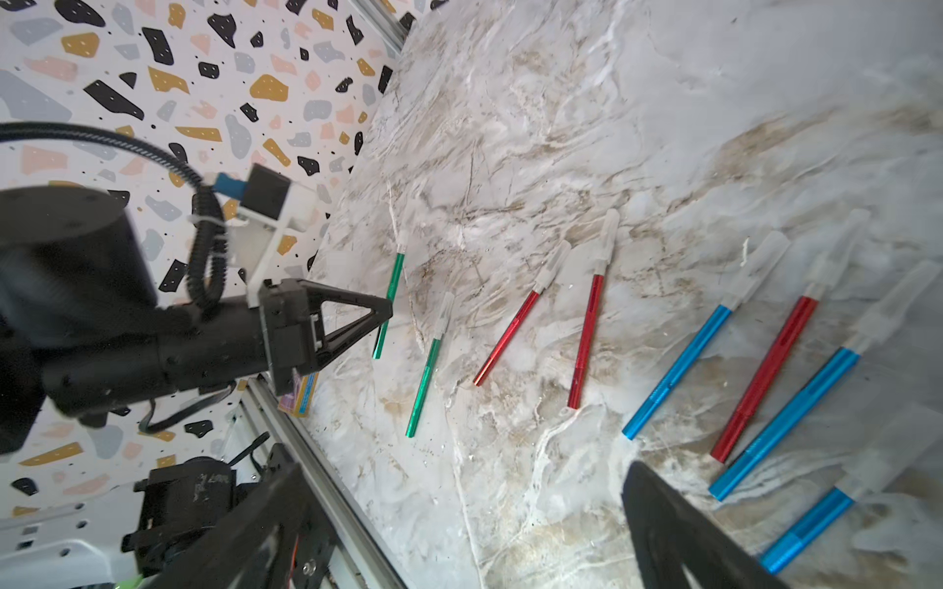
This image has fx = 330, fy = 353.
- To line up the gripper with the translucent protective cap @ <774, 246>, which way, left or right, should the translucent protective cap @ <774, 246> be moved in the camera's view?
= left
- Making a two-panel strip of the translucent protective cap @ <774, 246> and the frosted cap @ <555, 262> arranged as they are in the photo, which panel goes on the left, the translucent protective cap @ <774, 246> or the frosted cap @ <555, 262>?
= the frosted cap
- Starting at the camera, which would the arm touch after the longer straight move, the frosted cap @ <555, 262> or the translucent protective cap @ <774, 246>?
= the frosted cap
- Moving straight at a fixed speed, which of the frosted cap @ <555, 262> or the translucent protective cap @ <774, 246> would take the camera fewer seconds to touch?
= the translucent protective cap
